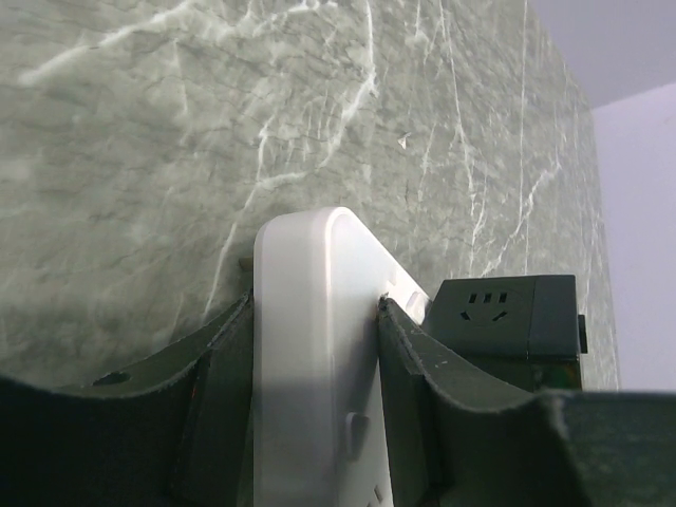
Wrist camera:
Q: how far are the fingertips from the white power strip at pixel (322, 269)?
2.9 centimetres

